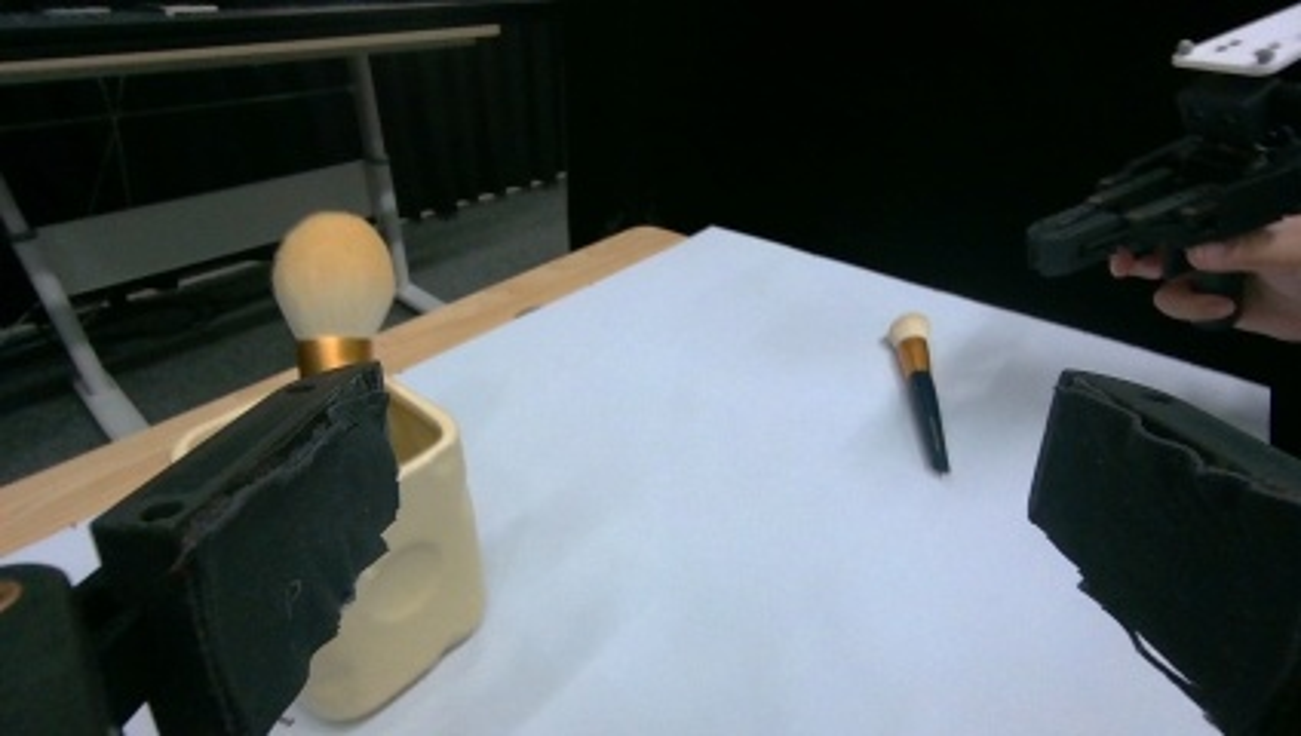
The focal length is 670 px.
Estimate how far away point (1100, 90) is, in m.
0.79
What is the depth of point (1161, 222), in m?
0.34
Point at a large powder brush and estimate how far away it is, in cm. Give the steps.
Pixel: (332, 271)
Opposite edges: (277, 302), (393, 273)
Size in the image = √((393 − 277)² + (302 − 273)²) = 120 px
Real size ≈ 4.4 cm
Depth = focal length × real size ÷ size in the image = 670 × 4.4 ÷ 120 = 24.6 cm
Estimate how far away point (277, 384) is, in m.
0.49
